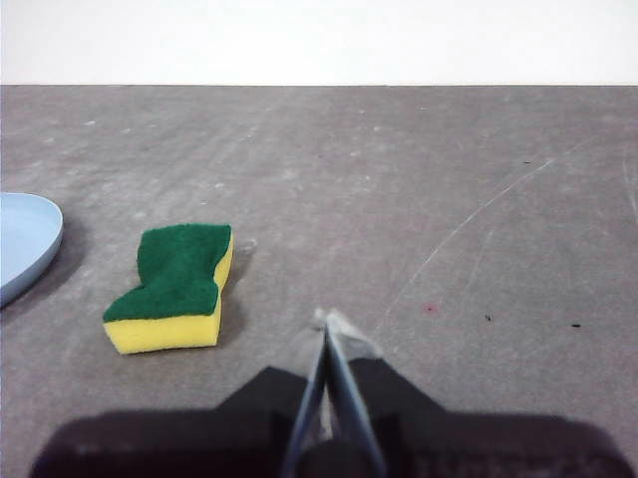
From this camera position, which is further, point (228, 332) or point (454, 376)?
point (228, 332)

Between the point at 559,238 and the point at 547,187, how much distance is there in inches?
3.43

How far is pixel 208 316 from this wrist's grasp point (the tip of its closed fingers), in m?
0.154

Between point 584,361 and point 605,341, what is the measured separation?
2.5 cm

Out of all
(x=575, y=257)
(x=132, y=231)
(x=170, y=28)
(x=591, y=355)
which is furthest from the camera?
(x=170, y=28)

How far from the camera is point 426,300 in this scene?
0.314 meters

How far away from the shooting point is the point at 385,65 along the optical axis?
0.735 meters

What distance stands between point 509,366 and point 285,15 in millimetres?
653

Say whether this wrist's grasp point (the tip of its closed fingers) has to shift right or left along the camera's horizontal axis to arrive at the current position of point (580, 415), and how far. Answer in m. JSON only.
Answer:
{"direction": "right", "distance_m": 0.133}

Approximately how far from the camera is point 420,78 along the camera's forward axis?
2.415ft

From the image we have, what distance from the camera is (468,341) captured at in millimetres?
282

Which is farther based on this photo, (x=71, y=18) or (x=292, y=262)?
(x=71, y=18)

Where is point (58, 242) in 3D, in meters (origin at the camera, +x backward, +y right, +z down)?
(-0.369, -0.219, 0.004)

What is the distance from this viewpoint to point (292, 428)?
77mm

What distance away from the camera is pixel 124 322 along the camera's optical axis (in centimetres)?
26.4

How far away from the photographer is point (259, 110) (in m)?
0.682

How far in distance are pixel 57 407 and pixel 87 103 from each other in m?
0.645

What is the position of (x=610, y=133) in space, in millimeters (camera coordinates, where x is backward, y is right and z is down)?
(-532, 334, -123)

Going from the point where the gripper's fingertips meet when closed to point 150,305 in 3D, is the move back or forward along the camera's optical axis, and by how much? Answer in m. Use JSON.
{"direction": "forward", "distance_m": 0.139}

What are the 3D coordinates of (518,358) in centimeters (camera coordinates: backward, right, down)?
(-26.8, 11.4, 7.2)

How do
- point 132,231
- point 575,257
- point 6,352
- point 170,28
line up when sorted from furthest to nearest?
point 170,28, point 132,231, point 575,257, point 6,352

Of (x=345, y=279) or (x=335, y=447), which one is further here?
(x=345, y=279)

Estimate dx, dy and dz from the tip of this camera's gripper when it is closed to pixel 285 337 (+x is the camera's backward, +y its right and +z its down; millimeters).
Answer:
(-159, -27, 39)

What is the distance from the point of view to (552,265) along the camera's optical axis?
1.105 ft

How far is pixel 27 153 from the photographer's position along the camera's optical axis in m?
0.582

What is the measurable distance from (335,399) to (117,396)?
0.204 m

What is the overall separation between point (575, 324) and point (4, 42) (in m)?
1.031
